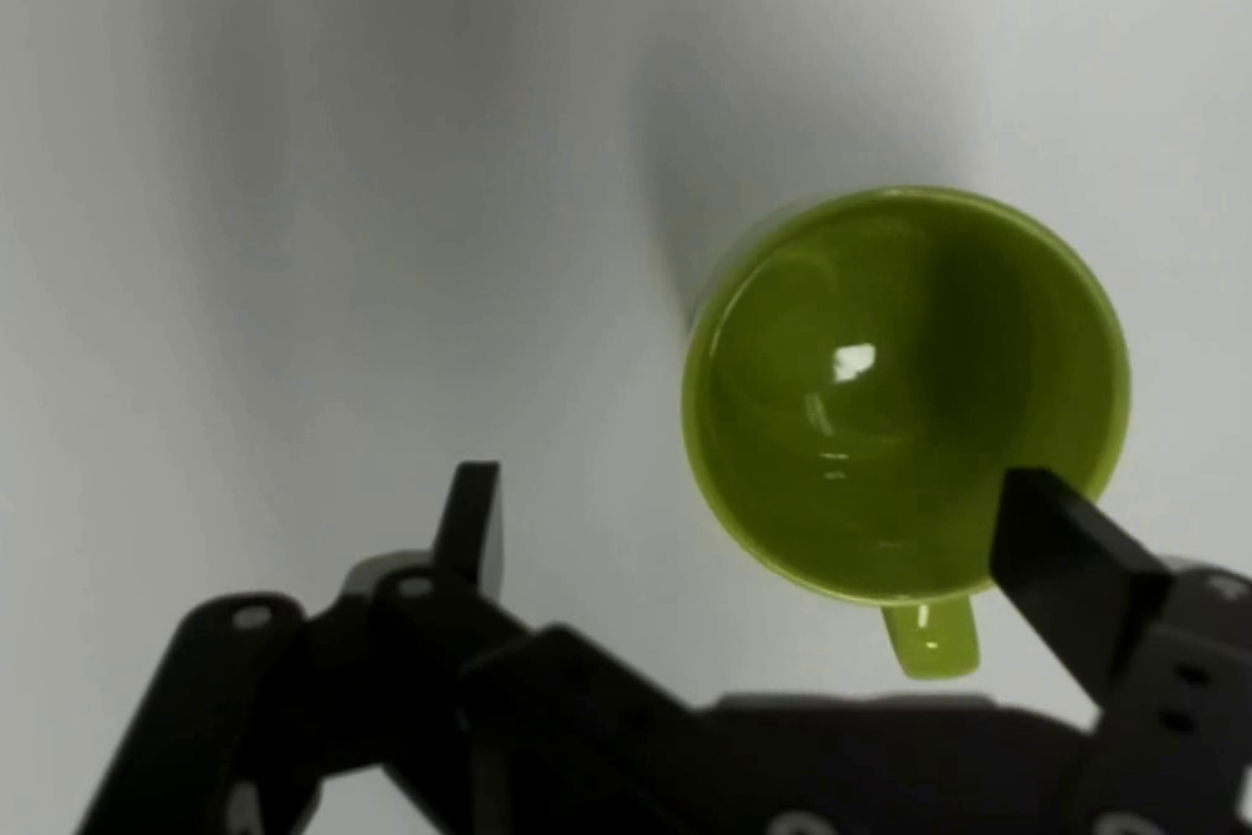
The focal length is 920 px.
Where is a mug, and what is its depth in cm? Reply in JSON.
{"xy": [890, 397], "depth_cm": 27.1}
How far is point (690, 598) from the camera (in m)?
0.30
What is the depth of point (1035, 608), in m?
0.15
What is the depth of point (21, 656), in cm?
33.9
